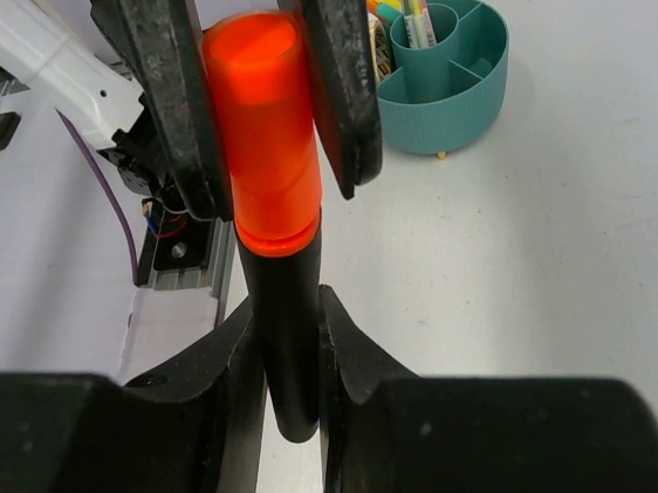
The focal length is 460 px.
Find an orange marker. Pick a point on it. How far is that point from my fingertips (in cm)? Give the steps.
Where the fingertips would meet: at (295, 294), depth ≈ 14.9 cm
Orange marker: at (253, 52), depth ≈ 6.3 cm
Forward = object depth - fingertip depth = 6.3 - 14.9 = -8.6 cm
Right of the fingertips ≈ -0.2 cm
Down from the fingertips ≈ -4.3 cm
Total distance = sqrt(forward^2 + right^2 + down^2) = sqrt((-8.6)^2 + (-0.2)^2 + (-4.3)^2) = 9.6 cm
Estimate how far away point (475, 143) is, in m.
0.49
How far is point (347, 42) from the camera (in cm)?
6.0
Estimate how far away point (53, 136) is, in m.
0.75
